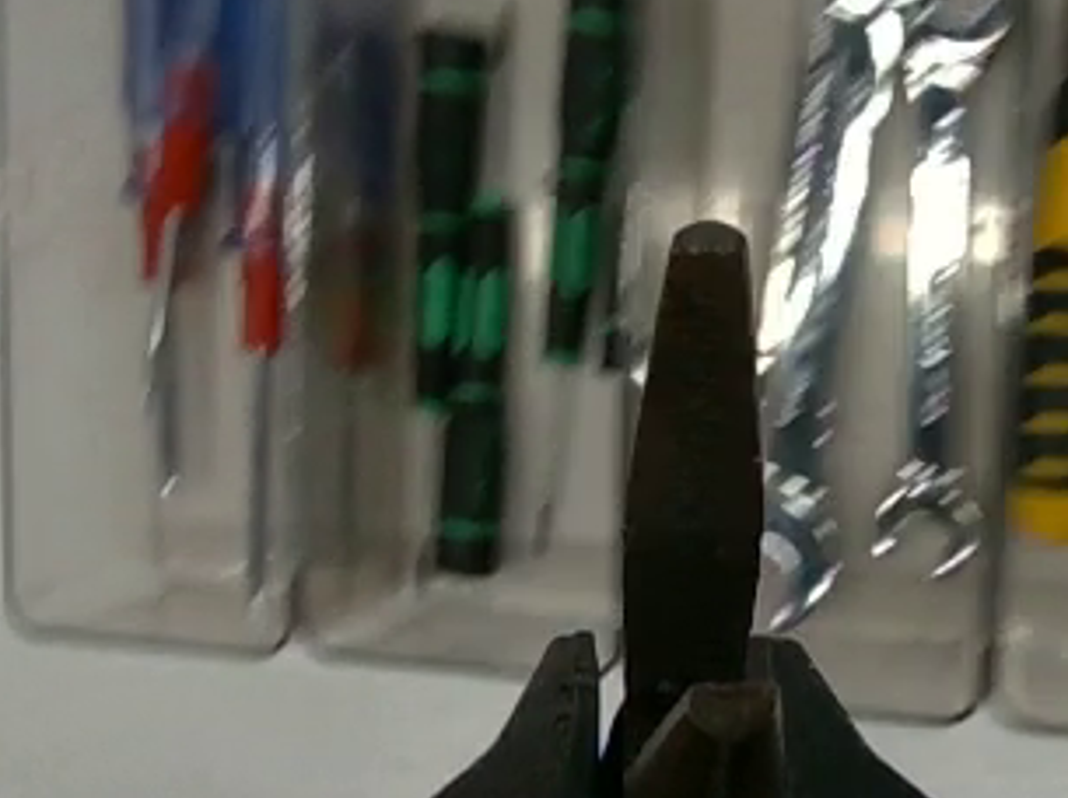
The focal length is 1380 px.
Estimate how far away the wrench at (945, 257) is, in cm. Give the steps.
Real size ~ 12.2 cm
Edge pixels: (928, 519), (961, 19)
Apparent size = sqrt((961 - 928)**2 + (519 - 19)**2) = 501 px
Depth = focal length * real size / apparent size = 1380 * 12.2 / 501 = 33.6 cm
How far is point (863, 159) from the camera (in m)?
0.339
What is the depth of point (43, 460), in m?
0.400
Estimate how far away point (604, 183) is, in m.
0.351
